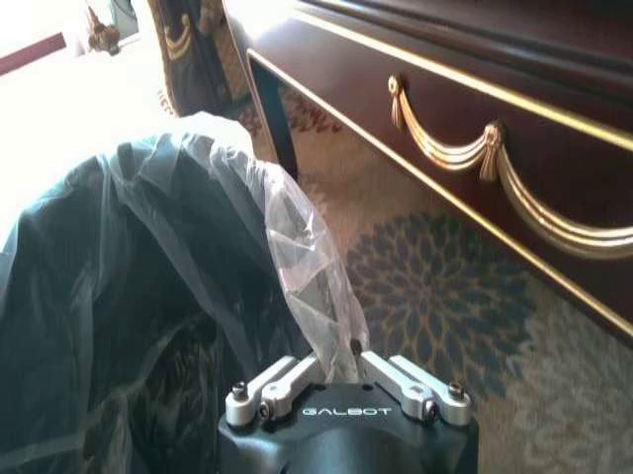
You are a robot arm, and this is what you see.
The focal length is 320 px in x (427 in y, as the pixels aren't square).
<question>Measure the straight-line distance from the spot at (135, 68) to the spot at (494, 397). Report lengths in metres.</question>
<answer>2.250 m</answer>
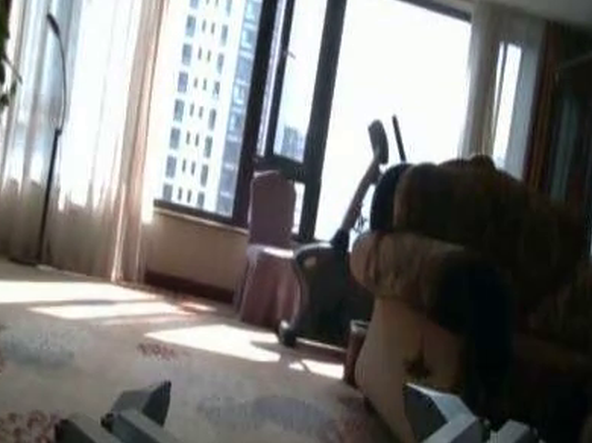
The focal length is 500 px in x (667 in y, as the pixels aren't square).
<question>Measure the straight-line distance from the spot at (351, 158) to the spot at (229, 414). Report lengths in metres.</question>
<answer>2.782 m</answer>
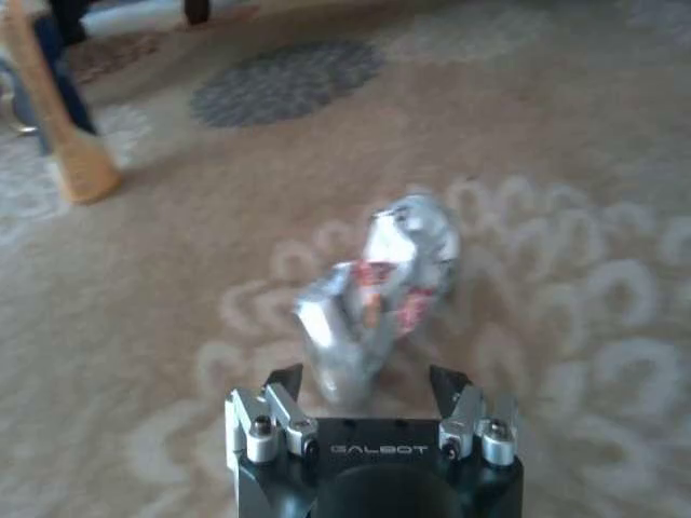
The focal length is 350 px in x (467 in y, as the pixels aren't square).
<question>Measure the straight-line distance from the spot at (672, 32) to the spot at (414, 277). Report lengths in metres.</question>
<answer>0.576 m</answer>
